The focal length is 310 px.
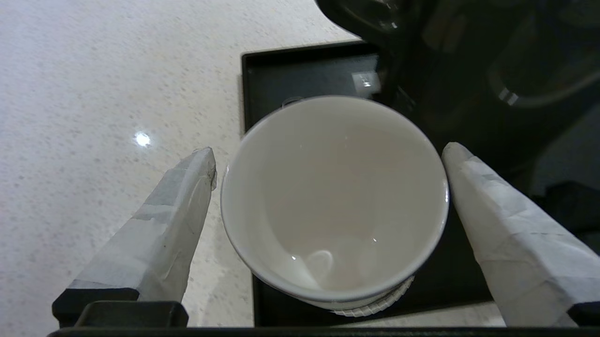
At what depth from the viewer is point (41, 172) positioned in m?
0.262

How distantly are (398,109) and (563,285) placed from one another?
0.157m

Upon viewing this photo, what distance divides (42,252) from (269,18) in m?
0.313

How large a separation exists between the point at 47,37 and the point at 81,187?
23.6 centimetres

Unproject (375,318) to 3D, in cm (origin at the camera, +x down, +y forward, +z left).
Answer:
(9.0, 18.6, -4.7)

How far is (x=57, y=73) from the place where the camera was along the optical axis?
0.328m

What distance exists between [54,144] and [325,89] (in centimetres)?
25.4

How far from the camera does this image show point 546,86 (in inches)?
5.98

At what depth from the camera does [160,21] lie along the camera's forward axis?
0.368 meters

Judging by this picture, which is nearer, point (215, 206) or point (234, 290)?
point (234, 290)

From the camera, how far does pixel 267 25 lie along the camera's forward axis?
1.141 ft

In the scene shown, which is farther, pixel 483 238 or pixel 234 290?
pixel 234 290

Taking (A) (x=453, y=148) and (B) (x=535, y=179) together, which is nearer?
(A) (x=453, y=148)

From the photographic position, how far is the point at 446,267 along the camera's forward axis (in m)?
0.197

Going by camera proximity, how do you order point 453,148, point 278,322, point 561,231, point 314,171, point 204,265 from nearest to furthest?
1. point 561,231
2. point 453,148
3. point 314,171
4. point 278,322
5. point 204,265

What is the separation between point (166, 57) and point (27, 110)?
0.471 ft

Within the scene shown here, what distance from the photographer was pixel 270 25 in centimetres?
34.8

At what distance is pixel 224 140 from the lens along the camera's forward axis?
0.271m

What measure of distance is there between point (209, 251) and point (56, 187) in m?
0.149

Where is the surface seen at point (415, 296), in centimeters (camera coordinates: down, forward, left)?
(7.8, 19.0, -7.3)

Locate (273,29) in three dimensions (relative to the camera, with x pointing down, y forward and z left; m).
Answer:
(-0.162, 0.344, 0.029)

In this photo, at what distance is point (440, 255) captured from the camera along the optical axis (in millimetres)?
201

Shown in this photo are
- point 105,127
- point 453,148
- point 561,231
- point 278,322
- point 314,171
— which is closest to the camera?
point 561,231
